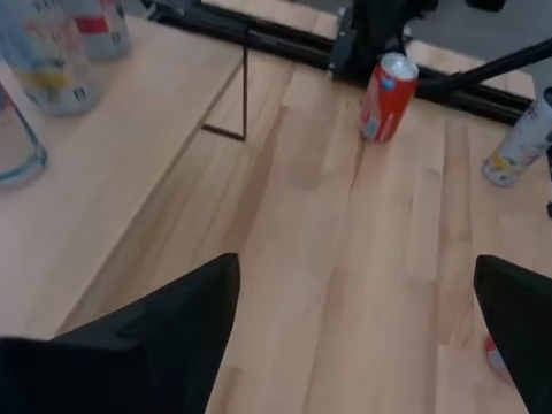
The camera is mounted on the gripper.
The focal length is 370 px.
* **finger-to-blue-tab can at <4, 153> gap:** 28.5 centimeters.
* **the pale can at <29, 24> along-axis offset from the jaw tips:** 19.1 centimeters.
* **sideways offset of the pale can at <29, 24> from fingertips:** 22.5 centimeters left.
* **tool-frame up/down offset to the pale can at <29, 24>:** 9.0 centimeters up.
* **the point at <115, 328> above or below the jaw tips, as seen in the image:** Below.
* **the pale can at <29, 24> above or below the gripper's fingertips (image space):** Above.
